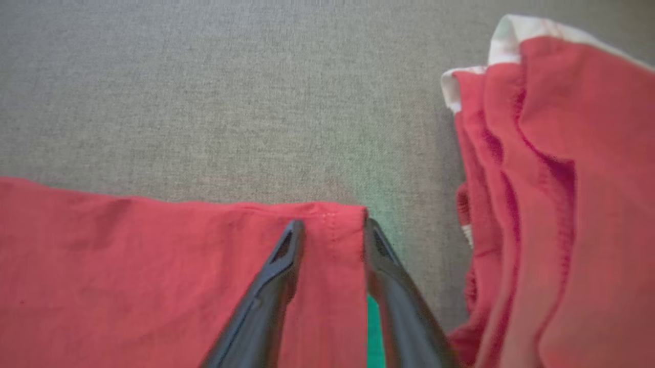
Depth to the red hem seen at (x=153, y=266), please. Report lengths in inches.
about 4.2 inches
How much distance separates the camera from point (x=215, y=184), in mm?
about 117 millimetres
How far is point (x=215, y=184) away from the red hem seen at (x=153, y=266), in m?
about 0.044 metres
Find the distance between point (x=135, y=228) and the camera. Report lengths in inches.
about 4.3 inches
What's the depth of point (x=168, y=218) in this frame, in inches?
about 4.4 inches
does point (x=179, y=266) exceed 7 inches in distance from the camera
no
